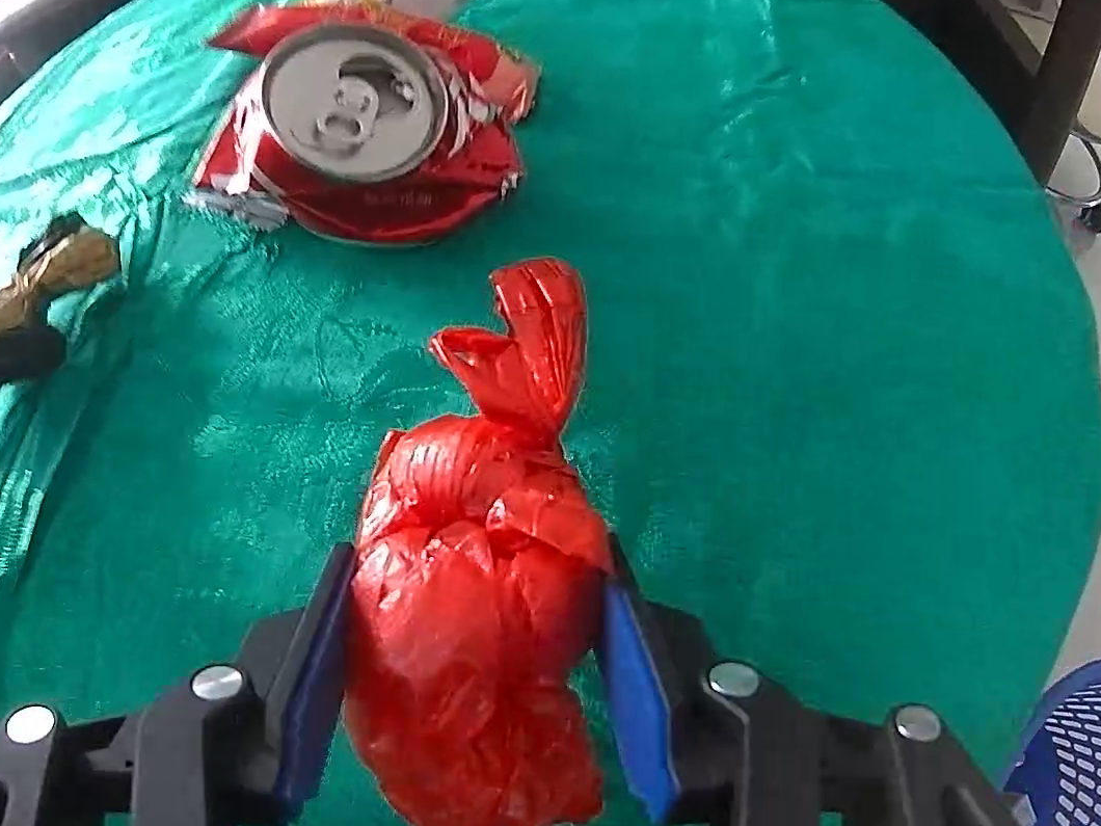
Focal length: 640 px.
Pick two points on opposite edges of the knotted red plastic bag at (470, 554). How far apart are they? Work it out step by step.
Real span ≈ 4.6 cm
Opposite edges: (357, 549), (614, 562)
Span in the image = √((614 − 357)² + (562 − 549)²) = 257 px
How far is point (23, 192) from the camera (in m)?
0.290
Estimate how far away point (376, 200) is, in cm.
19.1
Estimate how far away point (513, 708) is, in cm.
9.7
